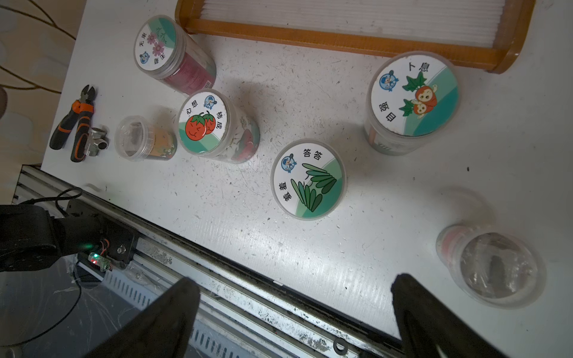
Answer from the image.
Input: How close are the fingertips to the tomato jar at x=219, y=133, distance-wise, in cm? Round it.
Output: 20
Input: How close are the fingertips to the container at x=412, y=100, distance-wise, in cm? Round it.
Output: 19
